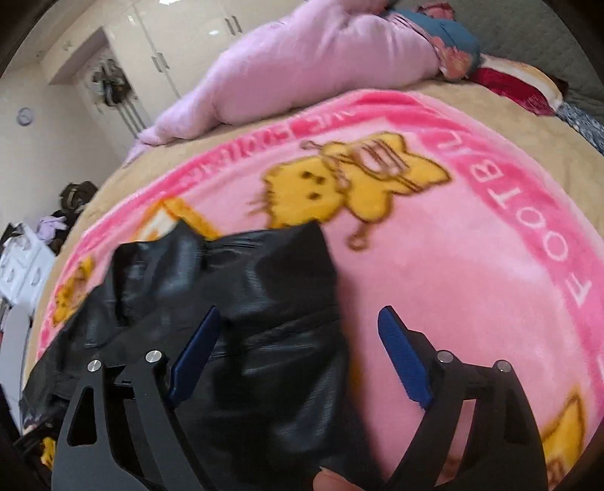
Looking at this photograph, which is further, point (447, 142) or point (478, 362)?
point (447, 142)

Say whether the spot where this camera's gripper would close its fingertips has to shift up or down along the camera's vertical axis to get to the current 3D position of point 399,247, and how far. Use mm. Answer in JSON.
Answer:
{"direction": "up", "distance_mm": 37}

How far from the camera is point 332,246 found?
0.196 m

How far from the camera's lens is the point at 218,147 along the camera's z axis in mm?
408

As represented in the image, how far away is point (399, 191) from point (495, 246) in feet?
0.352

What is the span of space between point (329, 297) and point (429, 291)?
73 millimetres

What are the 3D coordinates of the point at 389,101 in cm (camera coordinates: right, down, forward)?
(17.8, -29.0, 36.7)

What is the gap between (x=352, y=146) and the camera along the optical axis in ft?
0.936

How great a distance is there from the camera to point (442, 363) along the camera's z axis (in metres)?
0.063

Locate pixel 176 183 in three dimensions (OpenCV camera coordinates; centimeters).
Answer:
(-24.5, -12.8, 39.9)

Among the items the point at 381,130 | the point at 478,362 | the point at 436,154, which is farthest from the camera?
the point at 381,130

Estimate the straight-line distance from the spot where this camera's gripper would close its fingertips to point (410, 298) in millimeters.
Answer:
75

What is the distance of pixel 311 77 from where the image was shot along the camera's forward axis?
1.426 ft

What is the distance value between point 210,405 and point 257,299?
7.0cm

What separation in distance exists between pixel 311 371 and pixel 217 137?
690 millimetres

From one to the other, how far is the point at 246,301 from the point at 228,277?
2.4 cm

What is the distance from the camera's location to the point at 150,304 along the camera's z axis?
0.183 metres

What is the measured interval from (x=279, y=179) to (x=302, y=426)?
0.870 ft

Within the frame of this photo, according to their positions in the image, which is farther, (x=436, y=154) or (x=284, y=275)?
(x=436, y=154)

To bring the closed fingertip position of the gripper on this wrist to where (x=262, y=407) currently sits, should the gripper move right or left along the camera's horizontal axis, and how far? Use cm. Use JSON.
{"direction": "left", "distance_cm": 2.1}

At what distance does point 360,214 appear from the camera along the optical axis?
0.207 m

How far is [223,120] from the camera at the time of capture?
0.625 meters

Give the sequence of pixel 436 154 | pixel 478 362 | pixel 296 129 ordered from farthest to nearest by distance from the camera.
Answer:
1. pixel 296 129
2. pixel 436 154
3. pixel 478 362

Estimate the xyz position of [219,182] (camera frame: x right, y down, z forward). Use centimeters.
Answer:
(-12.5, -10.3, 33.7)

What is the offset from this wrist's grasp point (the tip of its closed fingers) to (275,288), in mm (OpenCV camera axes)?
(-15, -14, -1)

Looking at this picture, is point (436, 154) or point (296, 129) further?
point (296, 129)

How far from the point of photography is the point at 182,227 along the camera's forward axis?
0.780 feet
